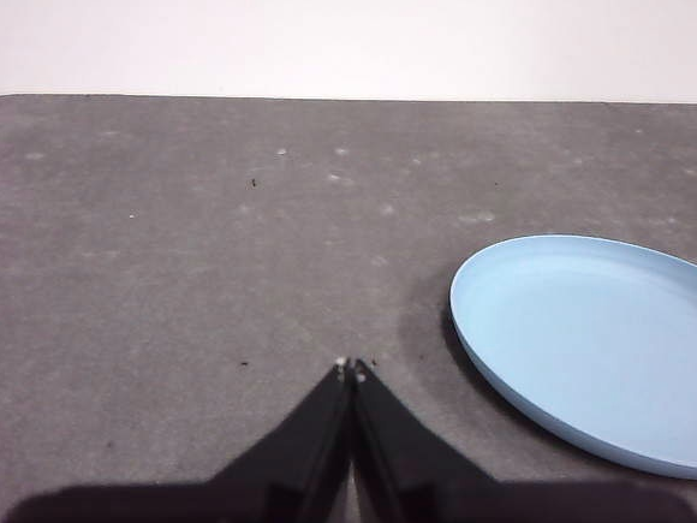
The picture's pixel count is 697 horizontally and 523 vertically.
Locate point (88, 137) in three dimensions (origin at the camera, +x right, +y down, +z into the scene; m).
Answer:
(-0.275, -0.131, 0.584)

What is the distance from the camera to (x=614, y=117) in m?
0.750

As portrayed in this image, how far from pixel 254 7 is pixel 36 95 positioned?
0.974ft

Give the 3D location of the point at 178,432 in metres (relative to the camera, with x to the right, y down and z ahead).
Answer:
(-0.081, 0.081, 0.259)

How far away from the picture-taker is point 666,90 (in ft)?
2.673

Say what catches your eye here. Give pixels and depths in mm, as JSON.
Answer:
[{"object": "plate", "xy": [594, 346], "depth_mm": 323}]

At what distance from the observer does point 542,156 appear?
1.998 feet

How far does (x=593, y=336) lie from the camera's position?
13.07 inches

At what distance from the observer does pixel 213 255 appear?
0.395m

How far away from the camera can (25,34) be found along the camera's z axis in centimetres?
67.2

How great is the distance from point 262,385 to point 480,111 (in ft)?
1.878

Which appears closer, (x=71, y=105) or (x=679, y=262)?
(x=679, y=262)

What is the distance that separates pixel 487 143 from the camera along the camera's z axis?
635 mm

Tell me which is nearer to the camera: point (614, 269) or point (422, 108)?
point (614, 269)

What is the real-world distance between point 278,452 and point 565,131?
68.7cm

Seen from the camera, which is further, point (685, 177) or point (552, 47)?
point (552, 47)

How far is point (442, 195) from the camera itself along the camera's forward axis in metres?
0.509
